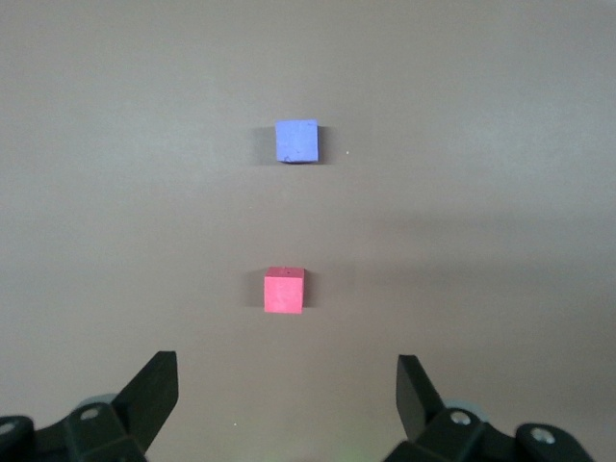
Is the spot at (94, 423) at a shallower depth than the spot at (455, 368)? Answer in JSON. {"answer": true}
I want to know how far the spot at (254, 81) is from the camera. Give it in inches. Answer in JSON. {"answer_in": 23.3}
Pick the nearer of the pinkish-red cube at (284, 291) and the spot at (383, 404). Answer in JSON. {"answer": "pinkish-red cube at (284, 291)"}
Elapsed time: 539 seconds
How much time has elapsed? 539 seconds
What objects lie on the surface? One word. Cubes
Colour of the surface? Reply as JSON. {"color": "grey"}
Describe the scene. A blue cube and a pink cube sit apart on a plain grey surface, with the blue one farther up in the view. Two black gripper fingers reach in from the bottom corners. Soft shadows fall on both sides of each cube.
